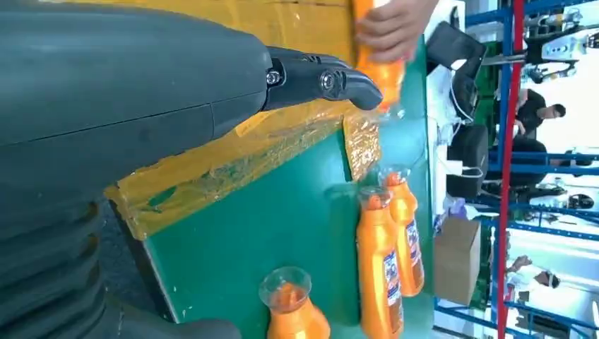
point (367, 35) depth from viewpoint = 18 inches.
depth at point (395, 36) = 18 inches.
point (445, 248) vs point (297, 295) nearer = Point (297, 295).
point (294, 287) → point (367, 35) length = 15 inches.
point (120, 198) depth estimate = 9 inches.
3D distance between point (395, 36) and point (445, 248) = 30 inches.
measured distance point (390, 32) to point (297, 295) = 15 inches.
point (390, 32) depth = 18 inches.
